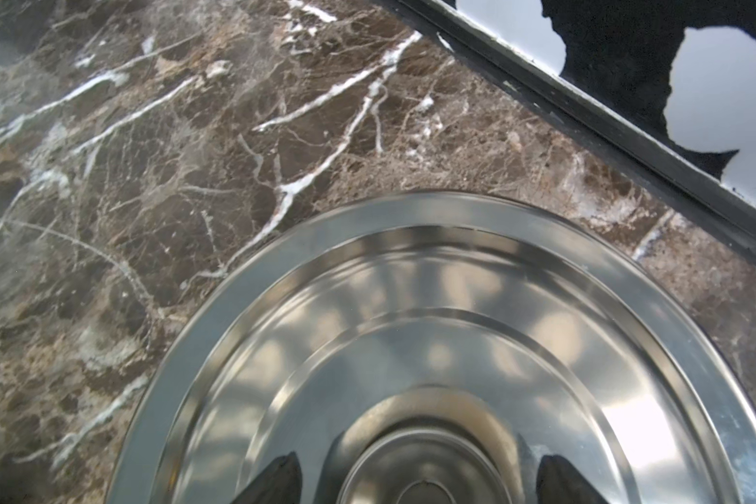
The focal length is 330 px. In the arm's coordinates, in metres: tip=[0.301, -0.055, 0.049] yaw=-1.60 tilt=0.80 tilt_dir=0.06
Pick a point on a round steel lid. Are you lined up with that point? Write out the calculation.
Round steel lid: pixel (442, 308)
Going straight down, the gripper lands at: (425, 448)
Error right in the image ≈ 0.008 m
Error up in the image ≈ 0.054 m
Image right, in the arm's axes = (cos(yaw), sin(yaw)) = (cos(-1.60), sin(-1.60)) = (-0.029, -1.000)
Image up, in the arm's axes = (-sin(yaw), cos(yaw)) = (1.000, -0.029)
Move = error right · image right + error up · image up = 0.008 · (-0.029, -1.000) + 0.054 · (1.000, -0.029) = (0.054, -0.010) m
New position = tip + move = (0.301, -0.055) + (0.054, -0.010) = (0.355, -0.065) m
Distance to move = √(0.054² + (-0.010)²) = 0.055 m
Lined up (within 0.02 m)? 0.055 ≥ 0.02, so no
